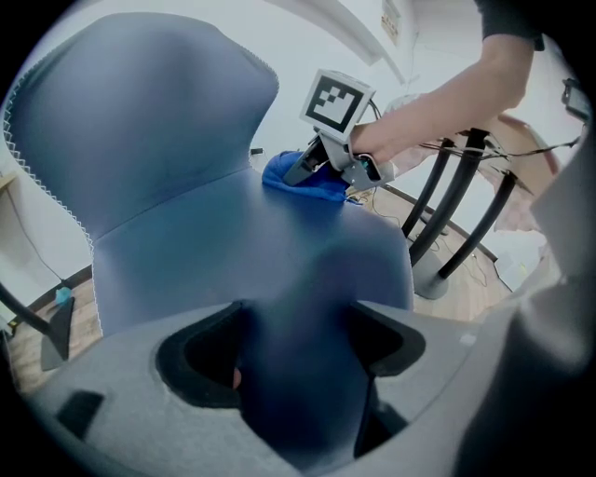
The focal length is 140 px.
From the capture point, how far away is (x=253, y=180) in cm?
27.8

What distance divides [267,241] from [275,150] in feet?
2.807

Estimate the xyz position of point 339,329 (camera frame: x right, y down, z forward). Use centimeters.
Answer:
(3.3, 7.6, 9.8)

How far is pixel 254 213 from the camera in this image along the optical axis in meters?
0.190

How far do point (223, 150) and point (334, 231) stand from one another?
0.890 ft

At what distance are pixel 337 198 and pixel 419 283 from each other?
2.489 ft

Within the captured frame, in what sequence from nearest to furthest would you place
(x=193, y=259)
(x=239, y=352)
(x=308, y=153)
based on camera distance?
(x=239, y=352)
(x=193, y=259)
(x=308, y=153)

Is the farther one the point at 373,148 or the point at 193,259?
the point at 373,148

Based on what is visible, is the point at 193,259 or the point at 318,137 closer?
the point at 193,259

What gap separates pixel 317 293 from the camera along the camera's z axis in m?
0.121

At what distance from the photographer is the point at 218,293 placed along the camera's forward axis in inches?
4.29

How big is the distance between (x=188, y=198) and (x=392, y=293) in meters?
0.317

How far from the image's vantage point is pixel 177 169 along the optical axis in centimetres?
18.2

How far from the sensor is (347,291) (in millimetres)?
128

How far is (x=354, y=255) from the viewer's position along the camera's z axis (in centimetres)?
15.3

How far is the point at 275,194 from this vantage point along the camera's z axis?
239 millimetres

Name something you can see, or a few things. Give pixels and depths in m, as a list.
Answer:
- cloth [305,184]: 0.241 m

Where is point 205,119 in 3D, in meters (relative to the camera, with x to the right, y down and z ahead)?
(-0.164, -0.204, 0.178)
